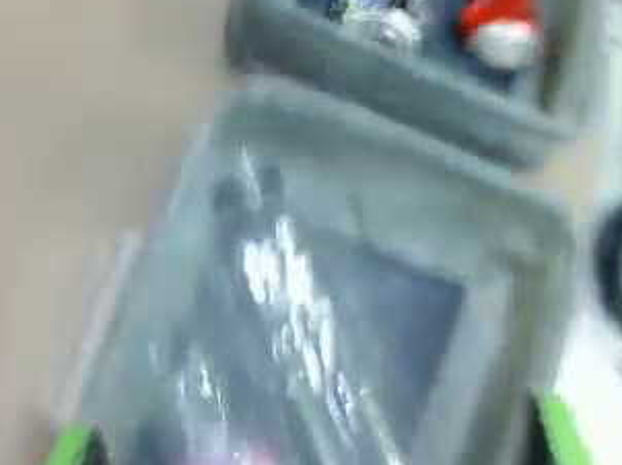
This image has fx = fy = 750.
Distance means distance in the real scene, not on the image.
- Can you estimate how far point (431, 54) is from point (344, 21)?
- about 73 mm
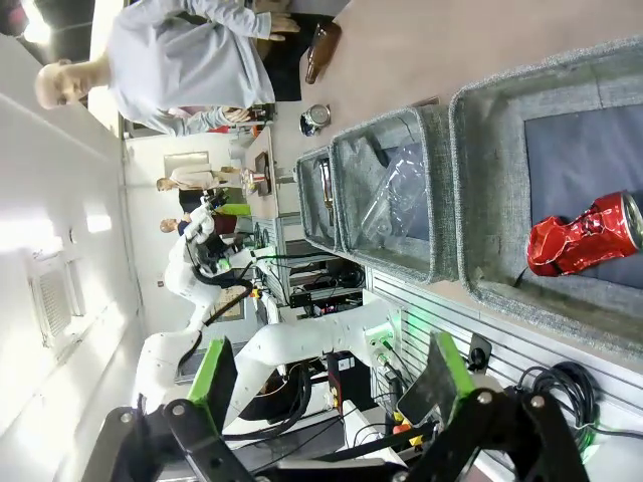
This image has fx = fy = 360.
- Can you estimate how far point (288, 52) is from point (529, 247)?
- about 986 mm
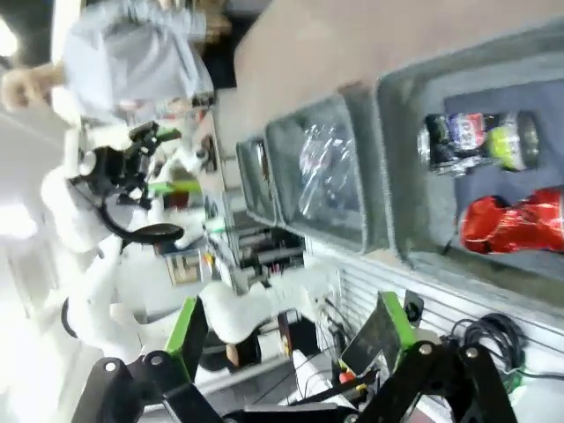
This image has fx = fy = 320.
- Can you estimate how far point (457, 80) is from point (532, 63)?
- about 93 mm
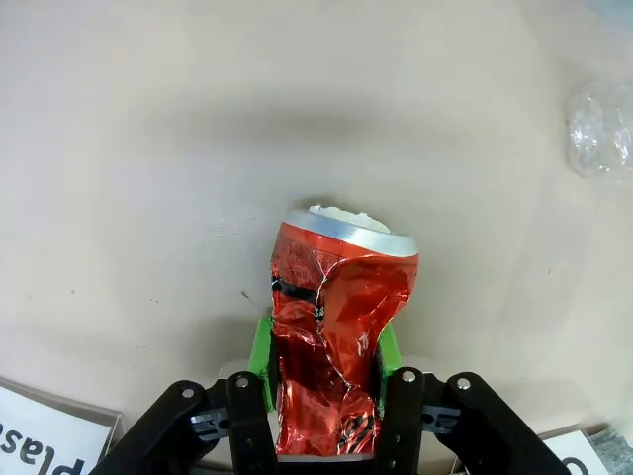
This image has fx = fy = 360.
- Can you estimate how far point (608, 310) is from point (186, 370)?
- about 268 mm
